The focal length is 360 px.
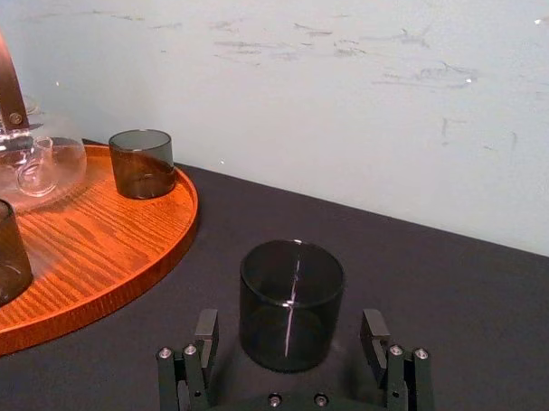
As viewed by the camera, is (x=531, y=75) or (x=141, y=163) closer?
(x=531, y=75)

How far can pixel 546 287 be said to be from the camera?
1.006ft

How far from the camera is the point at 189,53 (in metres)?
0.44

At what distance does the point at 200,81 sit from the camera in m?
0.45

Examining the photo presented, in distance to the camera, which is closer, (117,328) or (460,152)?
(117,328)

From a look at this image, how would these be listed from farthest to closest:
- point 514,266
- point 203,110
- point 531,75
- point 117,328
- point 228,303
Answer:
point 203,110 > point 514,266 > point 531,75 > point 228,303 > point 117,328

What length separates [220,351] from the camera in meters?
0.23

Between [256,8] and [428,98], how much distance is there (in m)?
0.20

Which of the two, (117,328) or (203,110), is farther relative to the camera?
(203,110)

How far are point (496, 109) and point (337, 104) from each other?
0.496 feet

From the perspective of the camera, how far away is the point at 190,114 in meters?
0.47

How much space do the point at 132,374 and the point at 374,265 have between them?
21.5 cm

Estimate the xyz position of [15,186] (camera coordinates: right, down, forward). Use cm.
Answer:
(-24.2, -1.8, 33.3)

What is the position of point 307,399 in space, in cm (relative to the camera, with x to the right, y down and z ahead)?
(1.1, 6.7, 12.0)

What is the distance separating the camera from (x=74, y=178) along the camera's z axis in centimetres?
38.0

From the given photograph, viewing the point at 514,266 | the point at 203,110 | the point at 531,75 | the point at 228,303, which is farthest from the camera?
the point at 203,110

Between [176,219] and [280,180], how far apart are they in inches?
5.84

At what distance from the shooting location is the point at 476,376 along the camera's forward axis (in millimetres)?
224

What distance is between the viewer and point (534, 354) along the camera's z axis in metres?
0.24

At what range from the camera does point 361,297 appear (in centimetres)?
28.4

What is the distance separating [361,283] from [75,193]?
0.32 m

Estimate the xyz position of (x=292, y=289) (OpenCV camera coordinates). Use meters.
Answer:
(0.013, 0.062, 0.260)

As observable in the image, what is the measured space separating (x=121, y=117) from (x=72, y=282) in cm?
32.0
